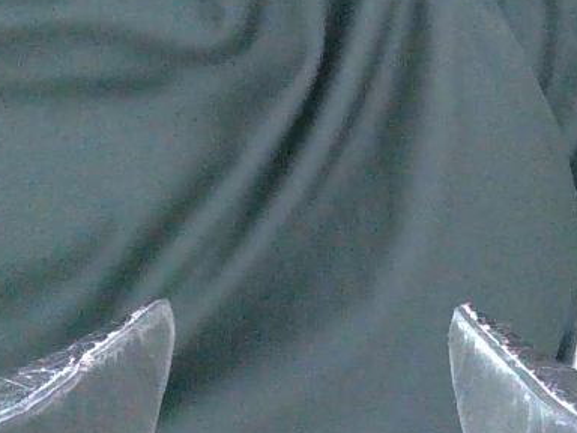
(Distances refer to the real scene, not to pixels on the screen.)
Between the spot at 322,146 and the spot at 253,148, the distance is 0.030 m.
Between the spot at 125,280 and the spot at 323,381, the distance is 0.093 m.
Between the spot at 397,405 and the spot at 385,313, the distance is 0.043 m.
